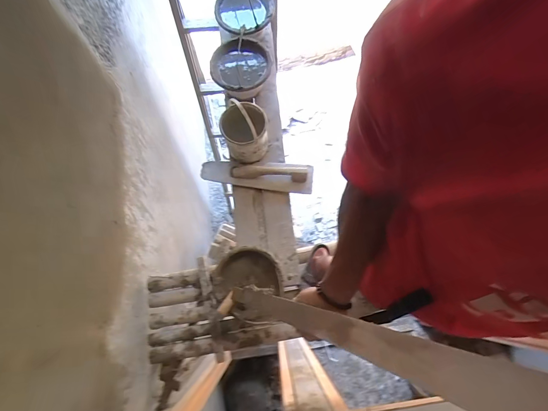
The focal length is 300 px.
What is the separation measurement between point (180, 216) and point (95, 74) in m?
1.020

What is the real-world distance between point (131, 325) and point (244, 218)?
2.122 ft

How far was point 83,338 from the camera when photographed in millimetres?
911

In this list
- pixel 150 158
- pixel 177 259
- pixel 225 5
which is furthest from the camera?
pixel 177 259

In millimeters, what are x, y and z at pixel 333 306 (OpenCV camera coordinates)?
(103, 174, 518)

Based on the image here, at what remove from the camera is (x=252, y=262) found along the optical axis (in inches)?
47.27

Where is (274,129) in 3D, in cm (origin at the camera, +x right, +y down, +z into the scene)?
(0.1, -37.0, 147.0)

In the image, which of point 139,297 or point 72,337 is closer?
point 72,337

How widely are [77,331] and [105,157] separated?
69.6 cm

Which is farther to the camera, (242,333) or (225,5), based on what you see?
(225,5)

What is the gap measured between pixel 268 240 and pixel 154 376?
826mm

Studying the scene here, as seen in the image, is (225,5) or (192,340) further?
(225,5)

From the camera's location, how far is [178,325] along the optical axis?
1.313m

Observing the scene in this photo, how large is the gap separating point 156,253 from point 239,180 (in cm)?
67.6

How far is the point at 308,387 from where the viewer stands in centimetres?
130.5

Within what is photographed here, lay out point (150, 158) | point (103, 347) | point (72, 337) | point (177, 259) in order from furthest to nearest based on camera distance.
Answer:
point (177, 259), point (150, 158), point (103, 347), point (72, 337)

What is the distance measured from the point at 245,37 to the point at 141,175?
33.38 inches

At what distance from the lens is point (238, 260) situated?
3.859 feet

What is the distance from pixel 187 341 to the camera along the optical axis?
129.6cm

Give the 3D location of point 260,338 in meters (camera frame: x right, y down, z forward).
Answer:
(-0.058, 0.560, 1.264)

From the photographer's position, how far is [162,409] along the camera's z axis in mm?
1290

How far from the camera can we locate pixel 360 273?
51.0 centimetres

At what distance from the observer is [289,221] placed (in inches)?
51.07
